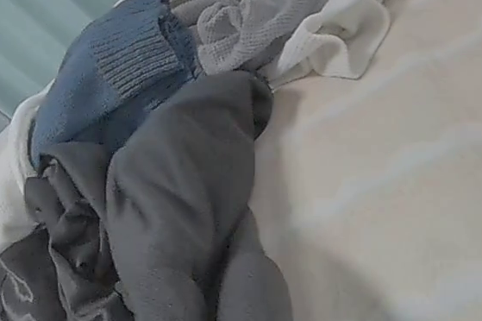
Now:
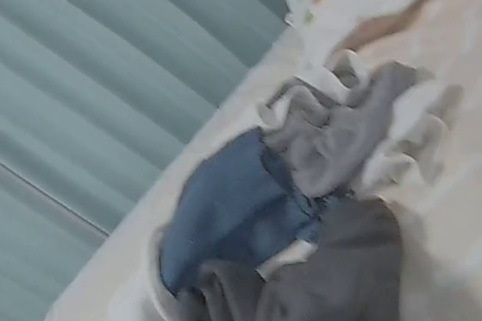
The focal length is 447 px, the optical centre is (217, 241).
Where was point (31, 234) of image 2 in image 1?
out of view
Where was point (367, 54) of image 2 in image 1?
out of view
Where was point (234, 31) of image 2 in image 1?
out of view
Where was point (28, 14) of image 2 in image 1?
out of view
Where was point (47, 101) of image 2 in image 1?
out of view
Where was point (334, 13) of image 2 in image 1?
out of view
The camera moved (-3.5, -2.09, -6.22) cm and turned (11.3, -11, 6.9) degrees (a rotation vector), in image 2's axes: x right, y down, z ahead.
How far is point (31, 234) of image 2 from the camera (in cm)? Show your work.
Same point in image 1: out of view, so can't triangulate
Estimated depth ≈ 210.8 cm
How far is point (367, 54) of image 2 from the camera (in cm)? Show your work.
Same point in image 1: out of view, so can't triangulate
Estimated depth ≈ 53.3 cm
